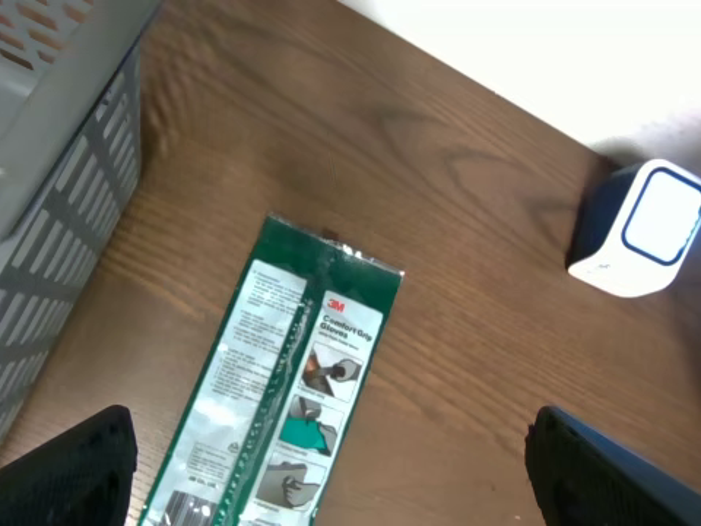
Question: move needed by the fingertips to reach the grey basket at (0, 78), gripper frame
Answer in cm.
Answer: left: 26 / up: 4 / forward: 33

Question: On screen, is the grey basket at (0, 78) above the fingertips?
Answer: yes

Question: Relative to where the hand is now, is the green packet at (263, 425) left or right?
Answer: left

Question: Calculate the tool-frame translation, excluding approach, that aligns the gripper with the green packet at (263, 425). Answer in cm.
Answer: left: 5 / down: 22

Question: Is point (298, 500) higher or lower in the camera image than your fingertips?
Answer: lower

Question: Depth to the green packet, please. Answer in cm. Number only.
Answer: 40

